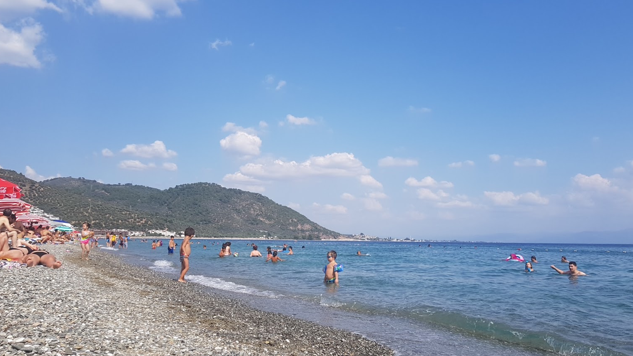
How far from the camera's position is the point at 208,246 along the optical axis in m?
69.1

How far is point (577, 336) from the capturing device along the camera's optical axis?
31.0 ft

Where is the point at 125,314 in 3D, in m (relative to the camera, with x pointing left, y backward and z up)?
(4.20, -8.26, -3.00)

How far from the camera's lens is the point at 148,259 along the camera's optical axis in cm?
3384

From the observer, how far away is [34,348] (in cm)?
477

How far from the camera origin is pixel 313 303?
13.3 m

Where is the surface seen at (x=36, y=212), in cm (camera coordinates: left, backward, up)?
(2581, -3491, -316)

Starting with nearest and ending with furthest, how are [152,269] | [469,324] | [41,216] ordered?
1. [469,324]
2. [152,269]
3. [41,216]

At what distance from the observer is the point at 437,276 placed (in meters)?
22.1

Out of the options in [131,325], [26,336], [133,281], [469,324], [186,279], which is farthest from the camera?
[186,279]

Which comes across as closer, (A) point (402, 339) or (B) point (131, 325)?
(B) point (131, 325)

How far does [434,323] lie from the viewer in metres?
10.8

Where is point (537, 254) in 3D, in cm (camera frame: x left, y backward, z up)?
(-3795, -6356, -1313)

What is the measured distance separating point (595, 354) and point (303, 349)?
6535mm

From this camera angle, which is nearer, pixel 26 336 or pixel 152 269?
pixel 26 336

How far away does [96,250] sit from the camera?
1651 inches

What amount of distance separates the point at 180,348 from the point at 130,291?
279 inches

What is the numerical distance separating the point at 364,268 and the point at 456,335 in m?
18.2

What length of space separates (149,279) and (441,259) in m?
32.2

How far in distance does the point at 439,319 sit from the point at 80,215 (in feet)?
278

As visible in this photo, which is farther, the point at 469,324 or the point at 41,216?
the point at 41,216

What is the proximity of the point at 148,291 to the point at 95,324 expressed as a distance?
20.1ft

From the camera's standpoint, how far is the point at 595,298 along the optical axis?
14864 mm
